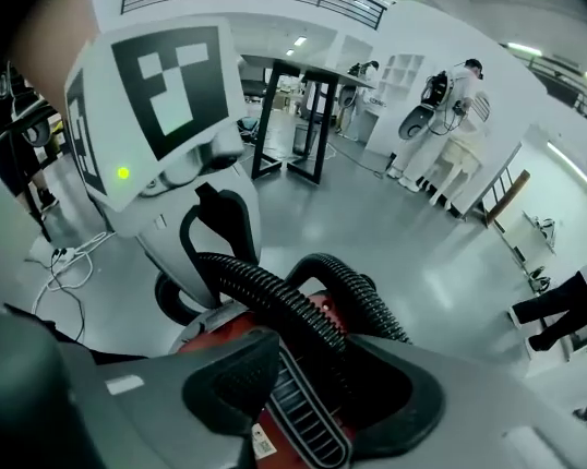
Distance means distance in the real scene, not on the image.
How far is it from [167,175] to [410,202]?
1.941 m

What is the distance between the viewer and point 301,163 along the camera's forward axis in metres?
1.533

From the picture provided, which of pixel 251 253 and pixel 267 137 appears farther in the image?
pixel 267 137

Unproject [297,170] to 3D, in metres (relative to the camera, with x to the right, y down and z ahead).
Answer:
(0.025, -0.521, 1.325)

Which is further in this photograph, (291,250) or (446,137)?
(446,137)

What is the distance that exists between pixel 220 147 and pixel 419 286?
1.065 metres

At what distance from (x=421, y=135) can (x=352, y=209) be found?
4.564 ft

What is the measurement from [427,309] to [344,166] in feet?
5.188

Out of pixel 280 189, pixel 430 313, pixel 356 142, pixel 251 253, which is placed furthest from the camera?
pixel 356 142

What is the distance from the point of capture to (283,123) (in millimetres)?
2726

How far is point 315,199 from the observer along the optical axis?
1.148 metres

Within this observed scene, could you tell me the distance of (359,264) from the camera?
0.799 metres

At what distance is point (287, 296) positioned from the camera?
0.434ft

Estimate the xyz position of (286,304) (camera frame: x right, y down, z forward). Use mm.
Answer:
(-7, 57, 128)

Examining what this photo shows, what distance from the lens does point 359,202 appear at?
48.67 inches

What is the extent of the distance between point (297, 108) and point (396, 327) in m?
4.831

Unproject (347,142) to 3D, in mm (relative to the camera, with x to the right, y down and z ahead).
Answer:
(893, -1613, 2612)

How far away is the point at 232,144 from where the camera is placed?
0.099m

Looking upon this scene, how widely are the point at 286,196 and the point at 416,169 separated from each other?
1640 millimetres

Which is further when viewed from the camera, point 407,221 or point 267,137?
point 267,137

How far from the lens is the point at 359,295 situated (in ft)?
0.472

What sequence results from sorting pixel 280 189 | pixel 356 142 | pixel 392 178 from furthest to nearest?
pixel 356 142 > pixel 392 178 > pixel 280 189

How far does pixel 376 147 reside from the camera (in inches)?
101.62
